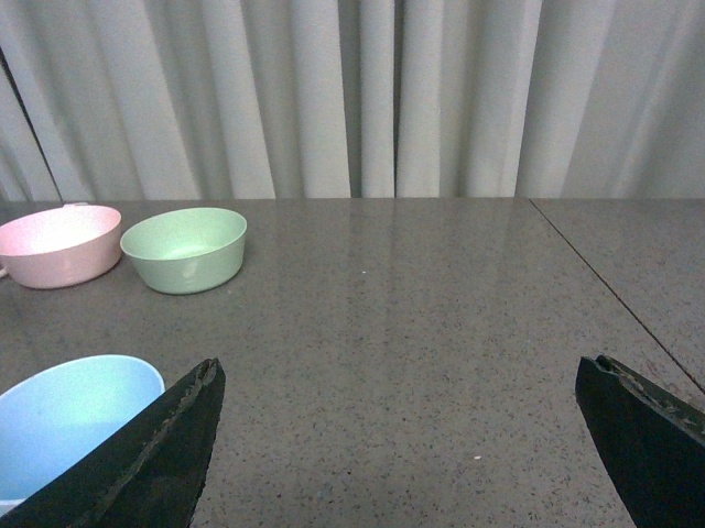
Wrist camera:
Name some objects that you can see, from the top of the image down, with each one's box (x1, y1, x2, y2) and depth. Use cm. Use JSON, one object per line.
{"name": "white curtain", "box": [0, 0, 705, 200], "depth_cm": 58.5}
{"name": "pink bowl", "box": [0, 205, 121, 289], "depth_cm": 48.6}
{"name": "light green bowl", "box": [120, 208, 247, 295], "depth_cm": 48.2}
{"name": "light blue bowl", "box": [0, 355, 164, 516], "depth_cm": 21.3}

